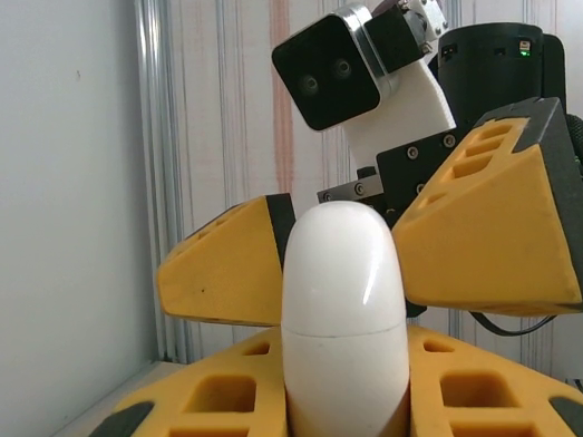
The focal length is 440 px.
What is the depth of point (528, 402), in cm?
6.2
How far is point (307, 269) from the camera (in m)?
0.071
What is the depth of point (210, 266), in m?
0.167
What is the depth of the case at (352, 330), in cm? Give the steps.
True span ~ 2.0 cm
Edge pixels: (282, 335), (406, 327)
Apparent span = sqrt((406 - 282)**2 + (335 - 327)**2) = 124 px
Depth = focal length * true span / apparent span = 440 * 2.0 / 124 = 7.1 cm
